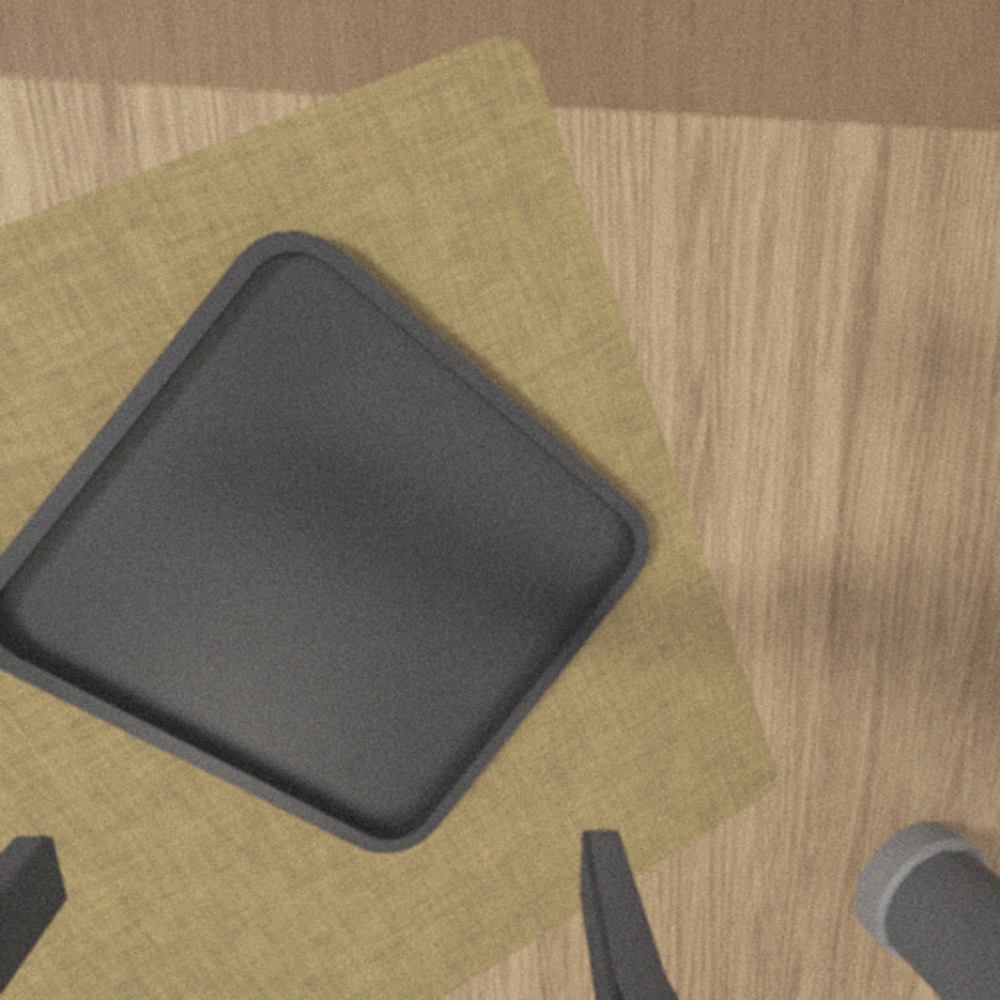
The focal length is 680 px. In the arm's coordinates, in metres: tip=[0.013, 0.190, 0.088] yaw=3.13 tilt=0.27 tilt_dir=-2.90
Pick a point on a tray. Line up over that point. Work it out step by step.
Tray: at (316, 554)
Spot straight below the gripper: (309, 567)
Gap right in the picture ≈ 0.003 m
Gap up in the picture ≈ 0.006 m
Picture right, in the arm's axes = (cos(yaw), sin(yaw)) = (cos(3.13), sin(3.13)) = (-1.000, 0.012)
Picture up, in the arm's axes = (-sin(yaw), cos(yaw)) = (-0.012, -1.000)
Move = gap right × picture right + gap up × picture up = 0.003 × (-1.000, 0.012) + 0.006 × (-0.012, -1.000) = (-0.003, -0.006) m
Goal = tip + move = (0.013, 0.190) + (-0.003, -0.006) = (0.010, 0.184) m
Distance to move = √((-0.003)² + (-0.006)²) = 0.007 m
Lined up before the move (within 0.02 m)? 0.007 < 0.02, so yes
